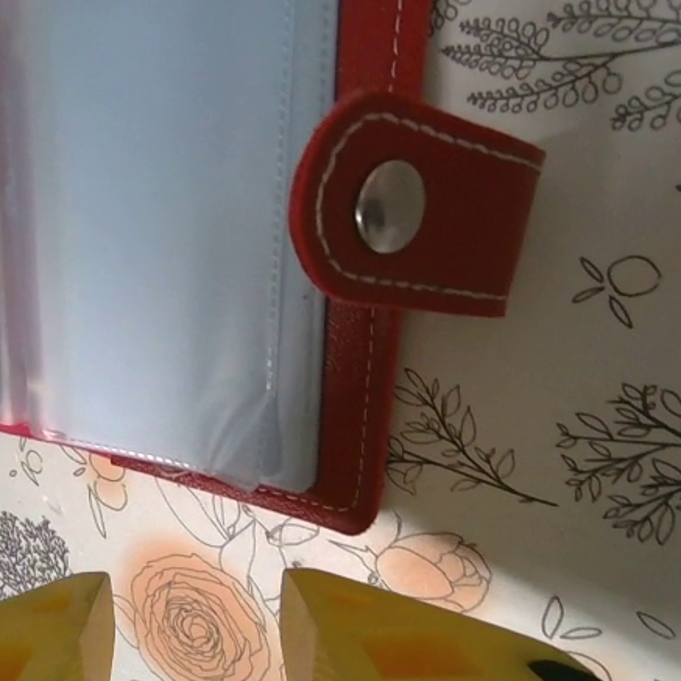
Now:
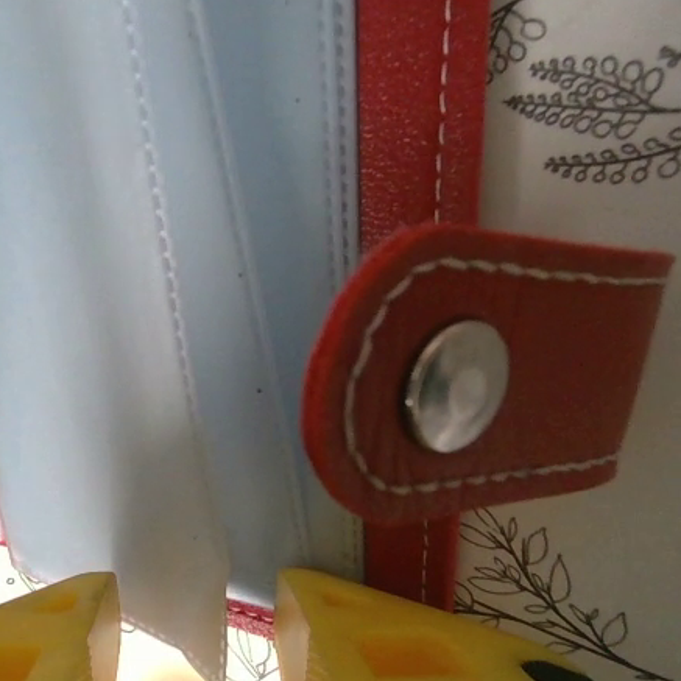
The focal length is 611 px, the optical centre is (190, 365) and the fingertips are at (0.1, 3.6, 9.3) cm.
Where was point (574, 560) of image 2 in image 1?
[478, 408]
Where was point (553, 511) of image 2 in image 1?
[465, 371]
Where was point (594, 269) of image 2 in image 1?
[486, 143]
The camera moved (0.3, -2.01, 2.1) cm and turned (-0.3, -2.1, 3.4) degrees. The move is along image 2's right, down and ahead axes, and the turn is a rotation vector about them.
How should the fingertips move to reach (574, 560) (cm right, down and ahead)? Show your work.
In image 1: (478, 408)
Lens distortion: small
Corrected for the turn = (478, 408) rotated by (0.3, 2.1, -3.4) degrees = (508, 387)
Disparity in y = 387 − 560 = -173 px
Pixels from centre = 387 − 365 = 22 px
Depth = (focal length × move down − pixels from centre × move ahead) / disparity = (611 × (-2.01) − 22 × 2.1) / (-173) = (-1228.11 − 46.2) / (-173) = -1274.31 / (-173) = 7.4 cm
Right of the camera = (x − centre x) × depth / focal length = (574 − 190) × 7.4 / 611 = 4.7 cm
Down from the camera = (y − centre y) × depth / focal length = (560 − 365) × 7.4 / 611 = 2.4 cm
Offset = (right, down, depth) − fingertips = (4.7, 2.4, 7.4) − (0.1, 3.6, 9.3) = (4.6, -1.2, -1.9) cm
Between the fingers? no
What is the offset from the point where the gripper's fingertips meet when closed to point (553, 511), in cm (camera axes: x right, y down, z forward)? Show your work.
In image 1: (465, 371)
Lens distortion: small
Corrected for the turn = (465, 371) rotated by (0.3, 2.1, -3.4) degrees = (492, 351)
Disparity in y = 351 − 511 = -160 px
Pixels from centre = 351 − 365 = -14 px
Depth = (focal length × move down − pixels from centre × move ahead) / disparity = (611 × (-2.01) − (-14) × 2.1) / (-160) = (-1228.11 − (-29.4)) / (-160) = -1198.71 / (-160) = 7.5 cm
Right of the camera = (x − centre x) × depth / focal length = (553 − 190) × 7.5 / 611 = 4.5 cm
Down from the camera = (y − centre y) × depth / focal length = (511 − 365) × 7.5 / 611 = 1.8 cm
Offset = (right, down, depth) − fingertips = (4.5, 1.8, 7.5) − (0.1, 3.6, 9.3) = (4.4, -1.8, -1.8) cm
Between the fingers? no
